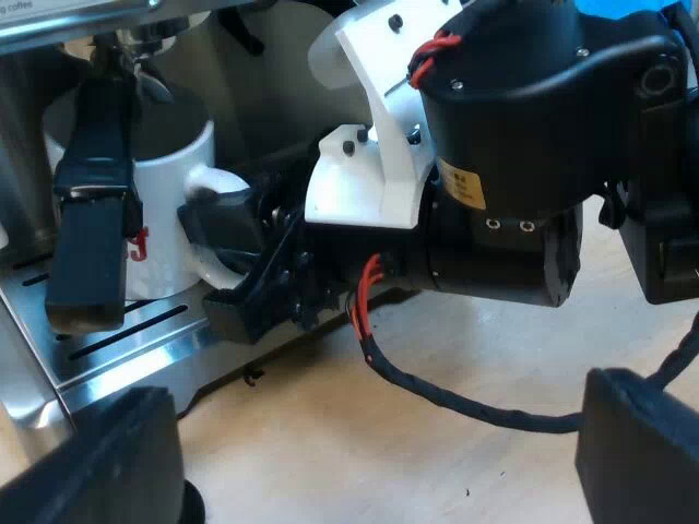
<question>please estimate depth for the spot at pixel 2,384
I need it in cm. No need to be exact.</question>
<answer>33 centimetres</answer>
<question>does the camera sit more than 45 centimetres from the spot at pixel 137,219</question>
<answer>no</answer>
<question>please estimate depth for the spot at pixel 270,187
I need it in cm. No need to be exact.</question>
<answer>30 centimetres</answer>
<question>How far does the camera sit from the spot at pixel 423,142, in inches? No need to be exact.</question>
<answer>10 inches</answer>
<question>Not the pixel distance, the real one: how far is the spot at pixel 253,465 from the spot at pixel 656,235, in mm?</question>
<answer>249 millimetres</answer>
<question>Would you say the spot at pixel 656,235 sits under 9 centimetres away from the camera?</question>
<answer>no</answer>
